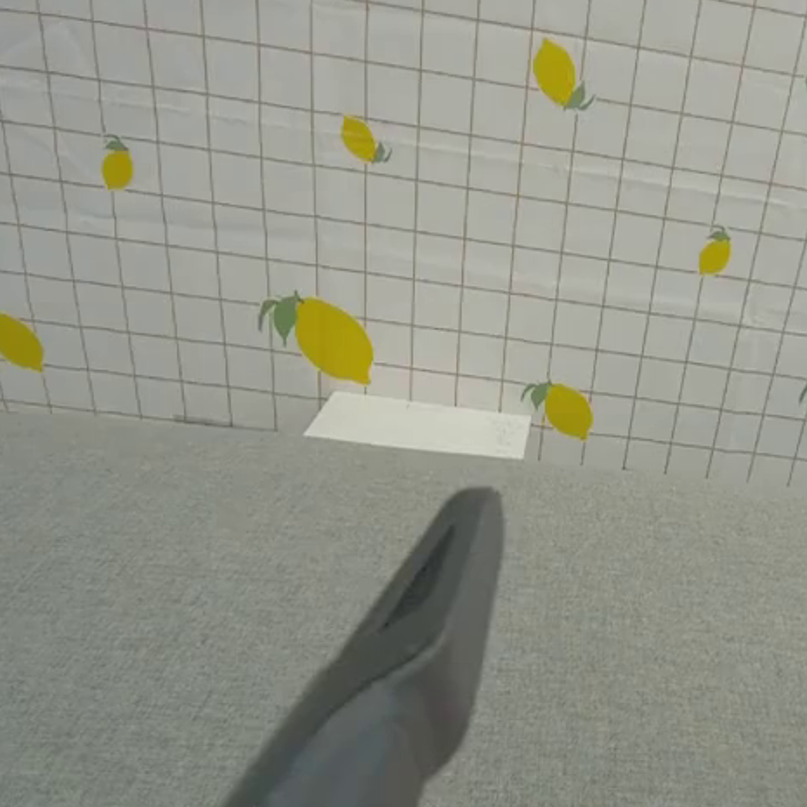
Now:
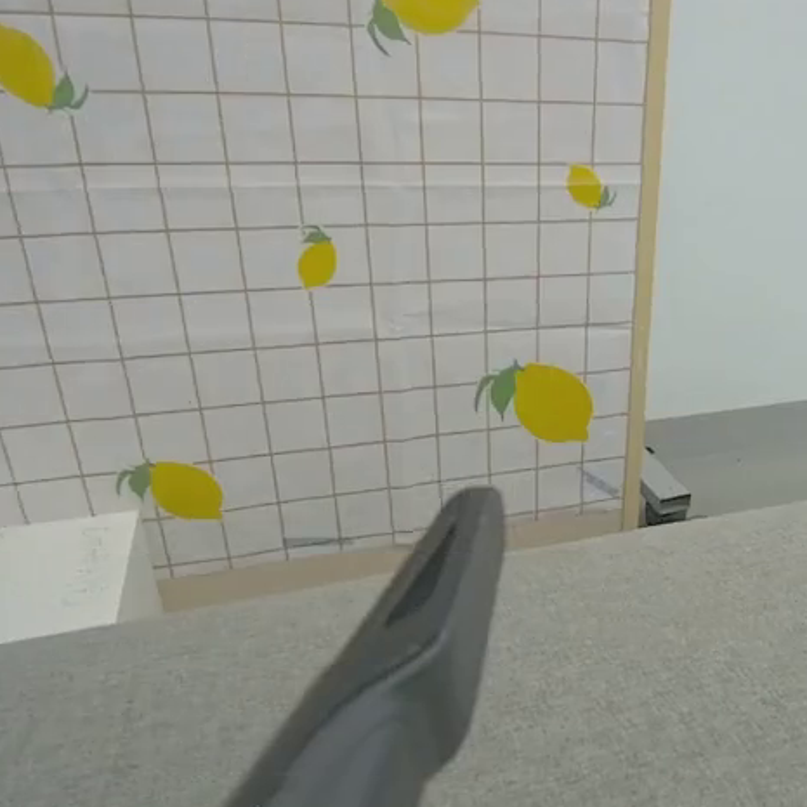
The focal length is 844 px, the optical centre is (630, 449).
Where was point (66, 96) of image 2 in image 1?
[578, 99]
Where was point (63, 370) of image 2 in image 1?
[513, 299]
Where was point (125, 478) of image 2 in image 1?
[530, 389]
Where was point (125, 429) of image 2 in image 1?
[541, 353]
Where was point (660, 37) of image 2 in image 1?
out of view
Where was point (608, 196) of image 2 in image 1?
out of view
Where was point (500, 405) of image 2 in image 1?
out of view
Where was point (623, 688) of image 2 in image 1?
out of view
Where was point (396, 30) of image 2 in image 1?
out of view
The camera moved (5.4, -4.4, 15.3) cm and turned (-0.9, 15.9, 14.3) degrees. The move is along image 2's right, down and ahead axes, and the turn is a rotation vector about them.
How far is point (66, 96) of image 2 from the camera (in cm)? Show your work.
In image 1: (578, 99)
Lens distortion: too large to triangulate
Depth by eye ≈ 58.3 cm
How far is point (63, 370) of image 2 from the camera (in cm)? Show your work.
In image 1: (513, 299)
Lens distortion: too large to triangulate
Depth by eye ≈ 65.8 cm
